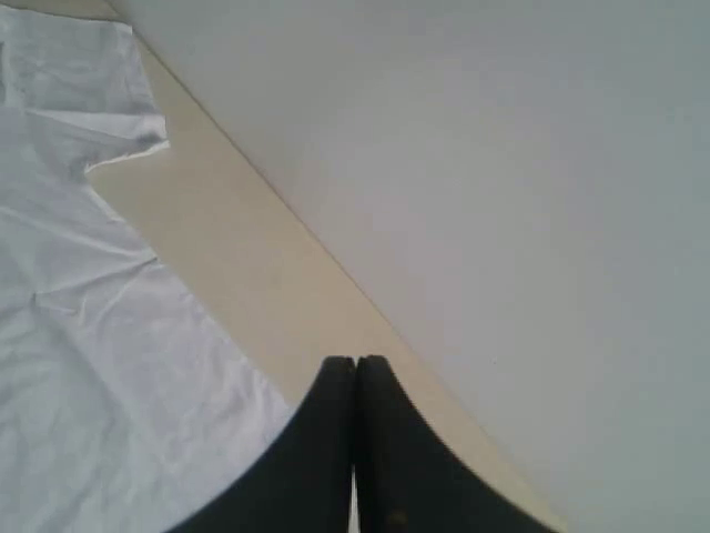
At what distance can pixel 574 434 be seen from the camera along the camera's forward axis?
0.562 m

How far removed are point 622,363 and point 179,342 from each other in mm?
388

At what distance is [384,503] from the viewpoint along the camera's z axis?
6.7cm

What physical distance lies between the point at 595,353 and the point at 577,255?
0.103m

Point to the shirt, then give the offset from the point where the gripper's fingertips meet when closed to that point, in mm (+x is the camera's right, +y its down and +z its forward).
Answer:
(78, 333), offset (-216, 37, 314)

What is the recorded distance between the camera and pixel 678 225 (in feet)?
1.297

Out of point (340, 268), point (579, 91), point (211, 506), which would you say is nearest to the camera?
point (211, 506)

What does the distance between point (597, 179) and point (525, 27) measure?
123 mm

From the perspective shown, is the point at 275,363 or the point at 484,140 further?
the point at 275,363

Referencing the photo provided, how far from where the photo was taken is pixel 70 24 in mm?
581

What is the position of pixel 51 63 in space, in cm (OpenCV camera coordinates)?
(-29.7, -17.9, 54.4)

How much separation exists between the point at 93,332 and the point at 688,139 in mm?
457

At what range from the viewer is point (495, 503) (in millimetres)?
67

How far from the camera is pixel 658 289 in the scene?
0.428m

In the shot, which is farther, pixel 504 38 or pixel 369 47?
pixel 369 47

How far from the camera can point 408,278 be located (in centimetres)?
57.9

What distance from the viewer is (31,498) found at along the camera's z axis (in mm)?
368

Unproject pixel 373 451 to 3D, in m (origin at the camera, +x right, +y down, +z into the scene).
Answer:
(0.003, 0.031, 0.083)
